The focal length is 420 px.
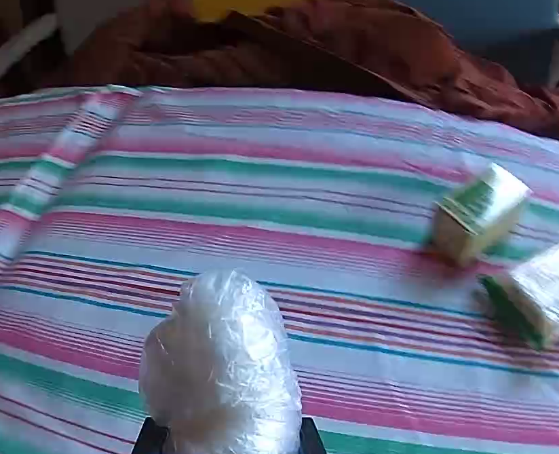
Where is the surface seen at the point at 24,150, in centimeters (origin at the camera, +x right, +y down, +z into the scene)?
(-24.6, -8.9, 35.6)

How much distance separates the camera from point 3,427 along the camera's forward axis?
170 mm

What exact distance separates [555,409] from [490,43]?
0.768m

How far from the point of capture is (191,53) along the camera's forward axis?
1.635 ft

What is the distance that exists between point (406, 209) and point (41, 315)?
242 millimetres

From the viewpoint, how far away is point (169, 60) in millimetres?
470

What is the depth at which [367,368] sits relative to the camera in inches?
7.73

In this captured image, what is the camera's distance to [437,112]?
0.354 meters

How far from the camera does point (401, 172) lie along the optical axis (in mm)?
293

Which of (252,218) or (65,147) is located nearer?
(252,218)

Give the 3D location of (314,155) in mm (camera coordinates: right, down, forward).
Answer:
(26, -54, 308)

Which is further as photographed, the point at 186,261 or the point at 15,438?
the point at 186,261

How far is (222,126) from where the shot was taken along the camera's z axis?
1.112 ft

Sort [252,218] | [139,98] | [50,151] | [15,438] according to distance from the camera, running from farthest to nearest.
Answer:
[139,98]
[50,151]
[252,218]
[15,438]

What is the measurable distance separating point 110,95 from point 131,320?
0.291m

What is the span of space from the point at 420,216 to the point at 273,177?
4.09 inches

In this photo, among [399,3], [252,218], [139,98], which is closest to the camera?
[252,218]

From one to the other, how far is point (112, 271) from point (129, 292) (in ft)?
0.072

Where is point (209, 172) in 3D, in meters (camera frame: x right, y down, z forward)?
(-0.049, -0.040, 0.300)

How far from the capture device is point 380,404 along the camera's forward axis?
0.601 feet

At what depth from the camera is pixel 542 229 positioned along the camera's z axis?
258 mm

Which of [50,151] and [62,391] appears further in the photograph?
[50,151]

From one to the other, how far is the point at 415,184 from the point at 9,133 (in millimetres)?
414
